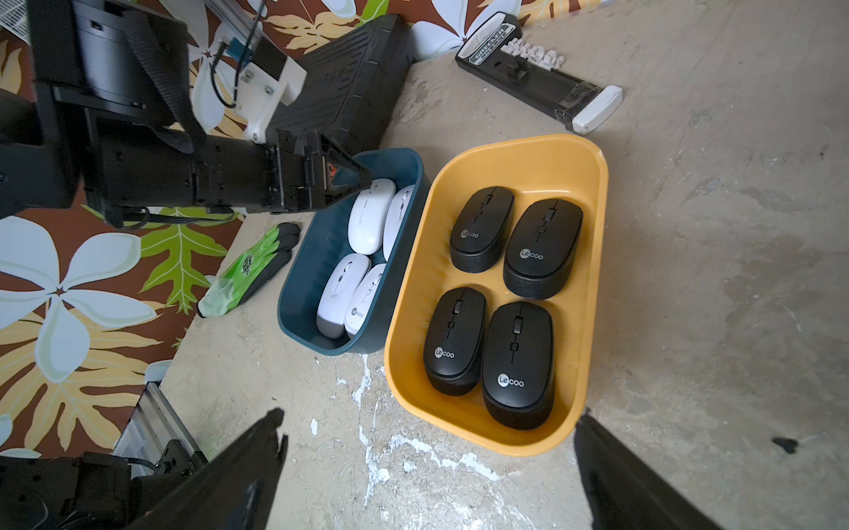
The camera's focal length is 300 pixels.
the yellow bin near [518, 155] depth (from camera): 30 centimeters
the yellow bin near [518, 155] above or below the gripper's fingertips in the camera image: above
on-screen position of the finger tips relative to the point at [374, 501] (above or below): above
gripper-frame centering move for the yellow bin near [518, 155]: right by 9 centimeters and up by 5 centimeters
